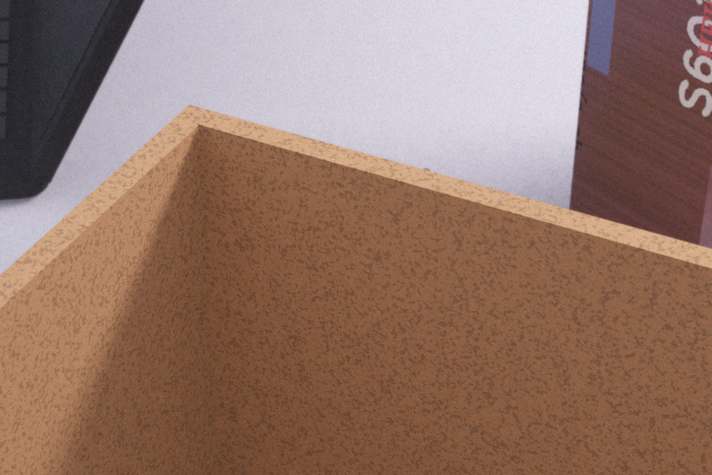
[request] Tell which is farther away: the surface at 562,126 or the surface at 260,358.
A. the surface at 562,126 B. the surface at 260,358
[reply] A
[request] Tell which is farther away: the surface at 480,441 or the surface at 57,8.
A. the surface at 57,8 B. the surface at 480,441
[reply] A
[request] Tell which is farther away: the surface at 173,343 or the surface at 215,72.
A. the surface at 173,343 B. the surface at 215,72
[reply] B
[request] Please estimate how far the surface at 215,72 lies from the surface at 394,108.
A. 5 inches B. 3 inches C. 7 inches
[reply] B
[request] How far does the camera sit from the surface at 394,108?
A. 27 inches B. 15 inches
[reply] A
